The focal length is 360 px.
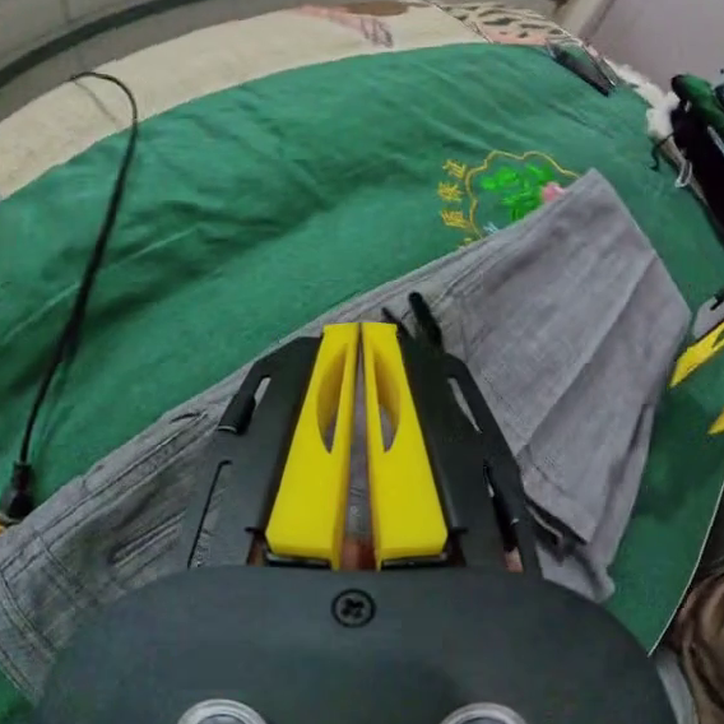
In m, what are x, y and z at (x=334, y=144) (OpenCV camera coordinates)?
(-0.028, -0.214, 0.315)

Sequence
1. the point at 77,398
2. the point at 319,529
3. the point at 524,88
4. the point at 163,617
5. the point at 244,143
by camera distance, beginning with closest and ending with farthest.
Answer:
the point at 163,617 < the point at 319,529 < the point at 77,398 < the point at 244,143 < the point at 524,88

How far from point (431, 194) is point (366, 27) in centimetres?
40.6

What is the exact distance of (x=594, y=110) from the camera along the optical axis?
512 mm

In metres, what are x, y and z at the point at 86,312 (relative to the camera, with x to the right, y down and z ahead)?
(-0.213, -0.034, 0.228)

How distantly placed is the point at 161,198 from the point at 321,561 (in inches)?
12.06

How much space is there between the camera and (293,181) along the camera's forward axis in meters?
0.298

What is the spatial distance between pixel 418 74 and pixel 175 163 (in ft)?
1.116

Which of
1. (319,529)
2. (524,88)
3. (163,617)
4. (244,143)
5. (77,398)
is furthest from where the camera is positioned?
(524,88)

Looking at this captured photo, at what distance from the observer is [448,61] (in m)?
0.413

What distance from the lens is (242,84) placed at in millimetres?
314

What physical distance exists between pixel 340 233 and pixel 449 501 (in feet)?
0.894

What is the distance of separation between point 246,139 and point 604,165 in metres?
0.535

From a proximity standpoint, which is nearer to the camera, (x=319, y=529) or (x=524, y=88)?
(x=319, y=529)

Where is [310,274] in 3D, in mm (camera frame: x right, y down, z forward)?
(-42, -70, 282)

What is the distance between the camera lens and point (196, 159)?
0.274 m

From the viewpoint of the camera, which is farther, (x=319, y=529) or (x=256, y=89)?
(x=256, y=89)

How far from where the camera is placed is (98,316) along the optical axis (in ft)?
0.762

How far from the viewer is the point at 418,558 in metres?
0.064

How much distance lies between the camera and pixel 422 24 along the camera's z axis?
0.479 meters

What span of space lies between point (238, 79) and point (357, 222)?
26.1 centimetres

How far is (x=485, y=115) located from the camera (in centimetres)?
39.6

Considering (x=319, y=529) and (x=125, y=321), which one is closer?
(x=319, y=529)
